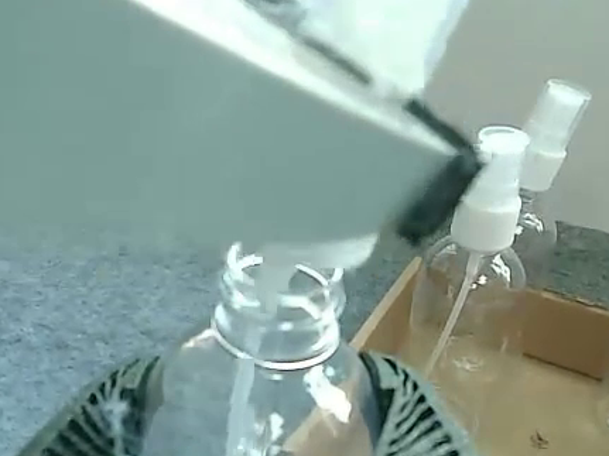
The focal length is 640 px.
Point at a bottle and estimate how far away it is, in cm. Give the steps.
Pixel: (471, 280)
Endpoints: (420, 269), (524, 284)
Size in pixels = √((524 − 420)² + (284 − 269)²) = 105 px
Real size ≈ 4.0 cm
Distance = focal length × real size / size in pixels = 640 × 4.0 / 105 = 24.4 cm
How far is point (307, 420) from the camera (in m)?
0.103
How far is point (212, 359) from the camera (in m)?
0.104
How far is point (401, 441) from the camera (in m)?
0.097
